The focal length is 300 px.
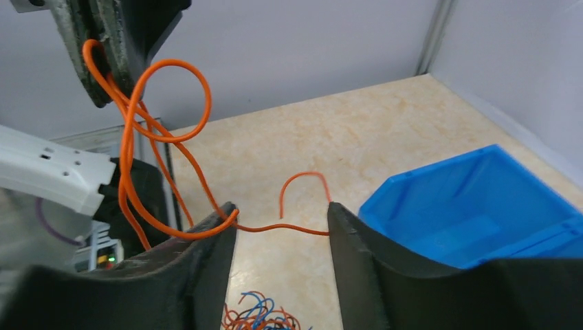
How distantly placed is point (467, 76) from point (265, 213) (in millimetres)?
623

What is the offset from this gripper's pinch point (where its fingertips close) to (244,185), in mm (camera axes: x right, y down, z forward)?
(-83, 13, 399)

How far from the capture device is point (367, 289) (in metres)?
0.074

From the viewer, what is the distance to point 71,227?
47.8cm

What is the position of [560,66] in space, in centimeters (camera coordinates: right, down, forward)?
(51.0, -19.1, 55.8)

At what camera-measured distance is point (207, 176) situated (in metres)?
0.562

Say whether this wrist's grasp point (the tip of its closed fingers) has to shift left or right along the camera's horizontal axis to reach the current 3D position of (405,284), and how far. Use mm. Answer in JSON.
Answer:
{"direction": "right", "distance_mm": 24}

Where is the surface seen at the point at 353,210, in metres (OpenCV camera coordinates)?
(0.106, 0.074, 0.514)

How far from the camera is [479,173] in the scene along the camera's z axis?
0.486 m

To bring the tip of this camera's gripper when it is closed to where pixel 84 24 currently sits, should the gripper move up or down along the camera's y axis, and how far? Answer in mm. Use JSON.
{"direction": "up", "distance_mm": 63}

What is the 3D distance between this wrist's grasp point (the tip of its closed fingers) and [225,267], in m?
0.045

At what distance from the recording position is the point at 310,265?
0.445 m

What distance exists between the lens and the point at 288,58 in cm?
69.1

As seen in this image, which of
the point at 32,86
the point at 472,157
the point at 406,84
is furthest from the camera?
the point at 406,84

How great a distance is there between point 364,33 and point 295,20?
189 mm

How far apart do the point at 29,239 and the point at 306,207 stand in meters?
0.443

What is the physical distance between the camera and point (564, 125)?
0.578 meters

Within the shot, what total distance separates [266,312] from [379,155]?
36.7 cm

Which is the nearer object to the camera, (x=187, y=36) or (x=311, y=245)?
(x=311, y=245)

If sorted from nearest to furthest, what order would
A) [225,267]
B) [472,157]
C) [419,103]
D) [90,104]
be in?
1. [225,267]
2. [472,157]
3. [90,104]
4. [419,103]

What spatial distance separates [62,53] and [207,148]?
30.1cm

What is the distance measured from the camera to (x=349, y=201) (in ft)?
1.724

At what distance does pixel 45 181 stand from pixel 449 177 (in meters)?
0.541

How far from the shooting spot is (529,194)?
423 mm

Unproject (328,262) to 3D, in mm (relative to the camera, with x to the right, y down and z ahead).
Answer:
(55, 144, 449)

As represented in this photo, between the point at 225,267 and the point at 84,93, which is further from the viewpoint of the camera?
the point at 84,93

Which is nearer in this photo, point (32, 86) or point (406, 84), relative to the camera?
point (32, 86)
